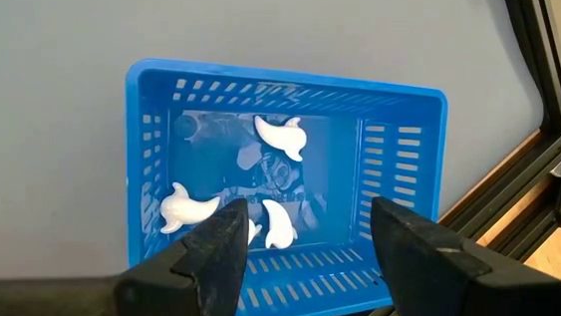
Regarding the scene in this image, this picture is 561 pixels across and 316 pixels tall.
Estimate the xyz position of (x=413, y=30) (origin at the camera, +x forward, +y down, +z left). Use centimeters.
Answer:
(22.8, -8.9, -9.3)

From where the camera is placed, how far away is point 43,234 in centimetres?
15.7

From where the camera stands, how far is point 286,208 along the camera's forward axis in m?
0.203

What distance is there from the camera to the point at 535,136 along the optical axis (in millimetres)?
280

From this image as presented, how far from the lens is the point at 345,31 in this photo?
0.685ft

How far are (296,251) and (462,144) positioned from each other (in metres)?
0.158

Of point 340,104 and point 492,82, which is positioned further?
point 492,82

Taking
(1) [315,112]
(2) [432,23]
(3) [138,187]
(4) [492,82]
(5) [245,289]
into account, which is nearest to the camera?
(3) [138,187]

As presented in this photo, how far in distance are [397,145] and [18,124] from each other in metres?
0.198

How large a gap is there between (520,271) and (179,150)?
0.511 ft

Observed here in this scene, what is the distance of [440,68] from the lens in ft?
0.786

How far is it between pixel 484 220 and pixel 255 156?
0.189 meters

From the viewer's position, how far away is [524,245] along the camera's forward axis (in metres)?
0.269

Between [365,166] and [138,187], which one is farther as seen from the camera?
[365,166]

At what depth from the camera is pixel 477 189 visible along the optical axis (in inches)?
10.28

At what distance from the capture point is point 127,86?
0.372 ft

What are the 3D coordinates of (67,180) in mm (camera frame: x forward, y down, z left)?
(159, 11, 106)

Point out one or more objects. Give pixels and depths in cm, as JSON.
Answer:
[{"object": "blue square plastic basket", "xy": [399, 156], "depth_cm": 19.3}]
